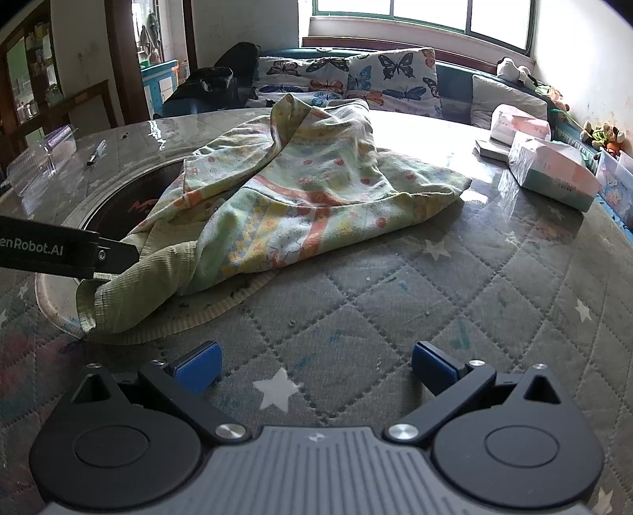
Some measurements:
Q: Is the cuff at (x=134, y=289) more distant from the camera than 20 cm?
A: no
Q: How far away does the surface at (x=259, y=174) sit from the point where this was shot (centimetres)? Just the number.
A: 25.1
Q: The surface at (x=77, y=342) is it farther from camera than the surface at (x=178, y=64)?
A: no
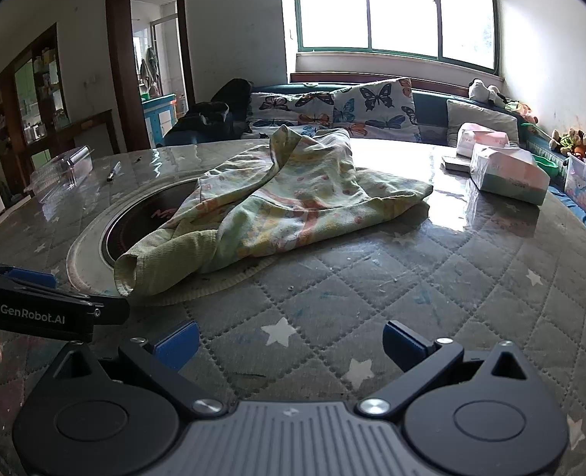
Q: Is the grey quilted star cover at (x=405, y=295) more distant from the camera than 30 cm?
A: no
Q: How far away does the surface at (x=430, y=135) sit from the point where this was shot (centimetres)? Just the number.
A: 175.6
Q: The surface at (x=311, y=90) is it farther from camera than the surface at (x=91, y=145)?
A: no
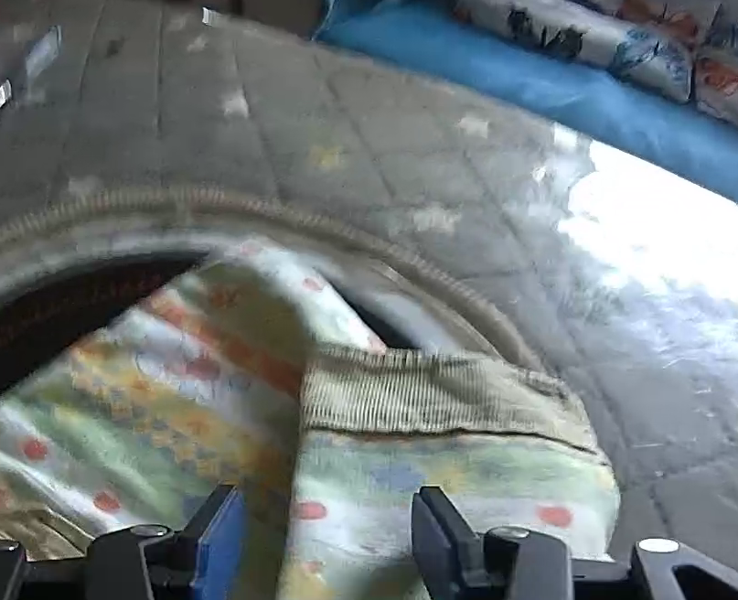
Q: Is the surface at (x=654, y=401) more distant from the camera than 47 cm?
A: no
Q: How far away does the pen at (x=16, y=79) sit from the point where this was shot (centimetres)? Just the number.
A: 40.5
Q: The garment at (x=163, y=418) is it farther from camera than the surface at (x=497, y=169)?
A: no
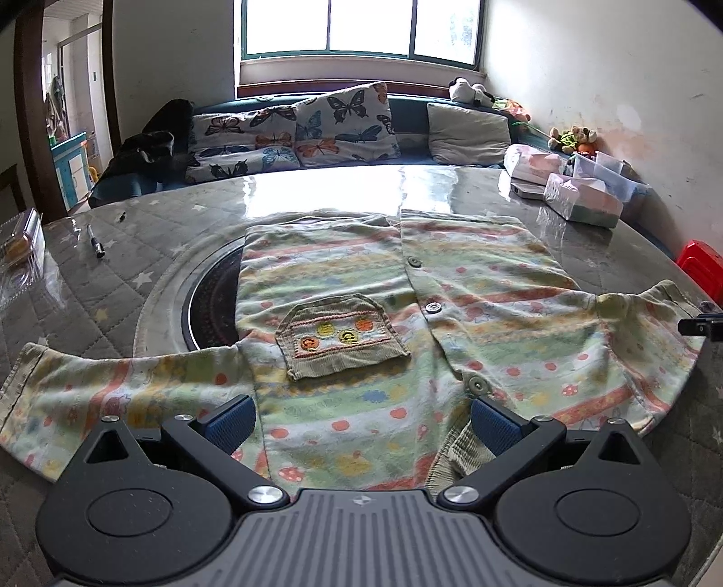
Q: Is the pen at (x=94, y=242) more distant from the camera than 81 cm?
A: no
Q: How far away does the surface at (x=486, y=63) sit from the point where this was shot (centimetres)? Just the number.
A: 220.8
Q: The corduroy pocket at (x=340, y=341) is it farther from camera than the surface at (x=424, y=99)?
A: no
